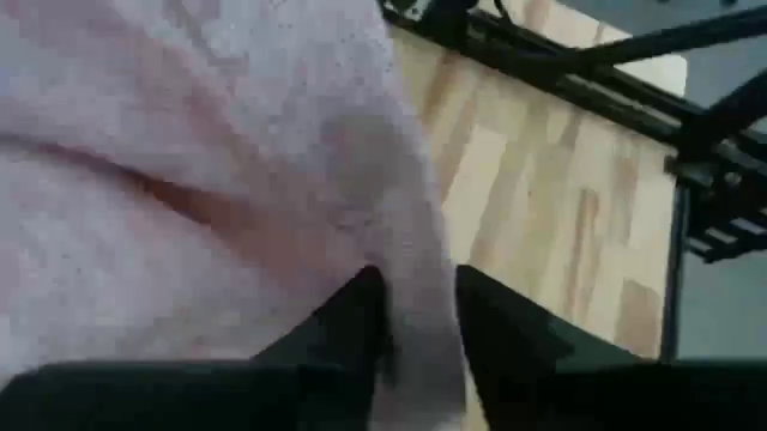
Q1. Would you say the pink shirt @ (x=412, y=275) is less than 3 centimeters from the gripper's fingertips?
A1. Yes.

